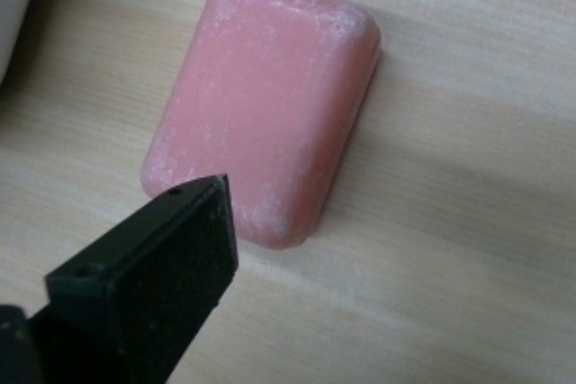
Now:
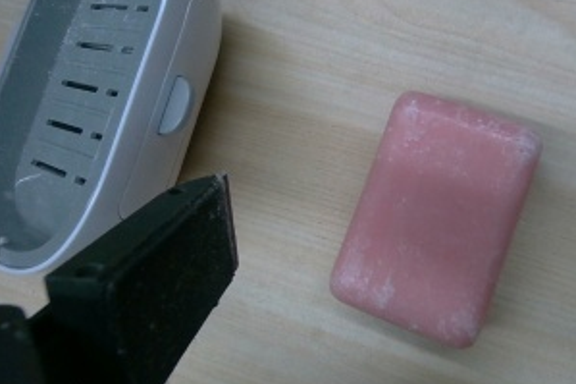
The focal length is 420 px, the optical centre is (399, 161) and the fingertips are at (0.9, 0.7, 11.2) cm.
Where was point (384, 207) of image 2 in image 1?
[191, 93]
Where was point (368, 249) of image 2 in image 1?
[173, 139]
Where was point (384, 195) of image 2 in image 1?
[192, 80]
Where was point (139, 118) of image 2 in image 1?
out of view
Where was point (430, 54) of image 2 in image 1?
out of view
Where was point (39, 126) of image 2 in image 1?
out of view
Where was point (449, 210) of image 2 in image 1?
[256, 94]
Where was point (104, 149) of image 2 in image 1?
out of view
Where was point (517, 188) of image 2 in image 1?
[332, 68]
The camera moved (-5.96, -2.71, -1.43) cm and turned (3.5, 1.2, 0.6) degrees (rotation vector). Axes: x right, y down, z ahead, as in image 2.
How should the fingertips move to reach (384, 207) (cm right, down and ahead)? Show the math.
Same point in image 1: (191, 93)
Lens distortion: small
Corrected for the turn = (191, 93) rotated by (-3.5, -1.2, -0.6) degrees = (181, 121)
Disparity in x = 181 - 384 = -203 px
Pixels from centre = 181 - 399 = -218 px
Depth = (focal length * move right - pixels from centre * move ahead) / disparity = (420 * (-5.96) - (-218) * (-1.43)) / (-203) = (-2503.2 - 311.74) / (-203) = -2814.94 / (-203) = 13.9 cm
Right of the camera = (x - centre x) * depth / focal length = (384 - 399) * 13.9 / 420 = -0.5 cm
Down from the camera = (y - centre y) * depth / focal length = (207 - 161) * 13.9 / 420 = 1.5 cm
From the fingertips = (right, down, depth) - fingertips = (-0.5, 1.5, 13.9) - (0.9, 0.7, 11.2) = (-1.4, 0.8, 2.7) cm
Is that point where the fingertips would close? no
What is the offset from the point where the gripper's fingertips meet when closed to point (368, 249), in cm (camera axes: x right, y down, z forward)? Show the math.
Same point in image 1: (173, 139)
Lens distortion: small
Corrected for the turn = (173, 139) rotated by (-3.5, -1.2, -0.6) degrees = (162, 167)
Disparity in x = 162 - 368 = -206 px
Pixels from centre = 162 - 399 = -237 px
Depth = (focal length * move right - pixels from centre * move ahead) / disparity = (420 * (-5.96) - (-237) * (-1.43)) / (-206) = (-2503.2 - 338.91) / (-206) = -2842.11 / (-206) = 13.8 cm
Right of the camera = (x - centre x) * depth / focal length = (368 - 399) * 13.8 / 420 = -1.0 cm
Down from the camera = (y - centre y) * depth / focal length = (249 - 161) * 13.8 / 420 = 2.9 cm
From the fingertips = (right, down, depth) - fingertips = (-1.0, 2.9, 13.8) - (0.9, 0.7, 11.2) = (-1.9, 2.2, 2.6) cm
Is that point where the fingertips would close? no
